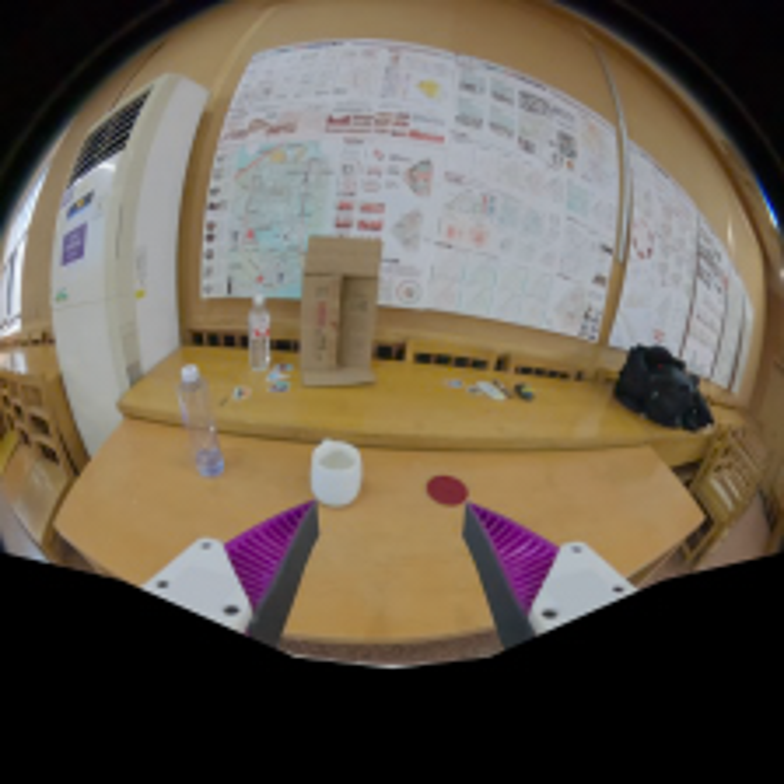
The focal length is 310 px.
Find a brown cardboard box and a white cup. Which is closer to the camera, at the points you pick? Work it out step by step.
Brown cardboard box: at (337, 306), depth ≈ 82.4 cm
White cup: at (327, 474), depth ≈ 49.3 cm
Compare the depths: 49.3 < 82.4
Answer: white cup
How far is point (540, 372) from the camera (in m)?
1.210
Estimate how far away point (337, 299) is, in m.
0.815
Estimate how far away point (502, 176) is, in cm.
84.1
